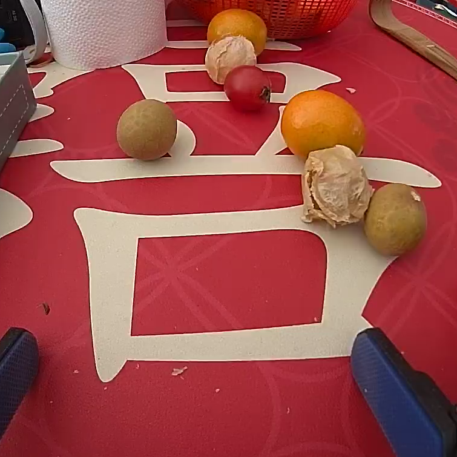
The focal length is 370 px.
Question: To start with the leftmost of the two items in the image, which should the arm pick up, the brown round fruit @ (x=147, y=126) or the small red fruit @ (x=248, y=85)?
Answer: The brown round fruit

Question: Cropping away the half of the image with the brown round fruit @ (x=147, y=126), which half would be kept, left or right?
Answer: Right

